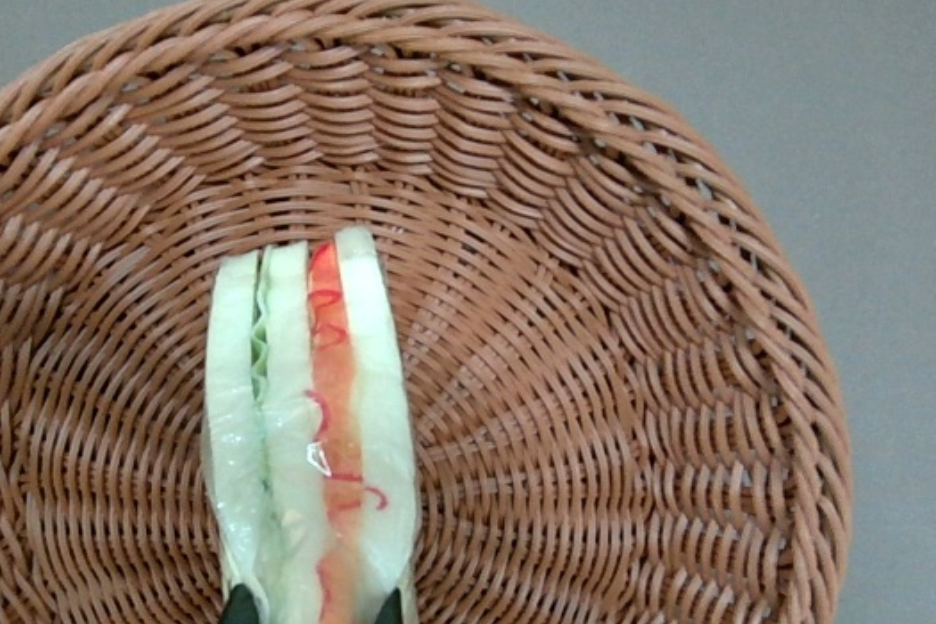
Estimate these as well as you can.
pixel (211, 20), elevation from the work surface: 5 cm
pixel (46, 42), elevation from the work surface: 0 cm
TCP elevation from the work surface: 9 cm
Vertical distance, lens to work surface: 24 cm
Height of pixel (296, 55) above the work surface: 5 cm
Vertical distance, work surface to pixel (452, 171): 2 cm
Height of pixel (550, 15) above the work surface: 0 cm
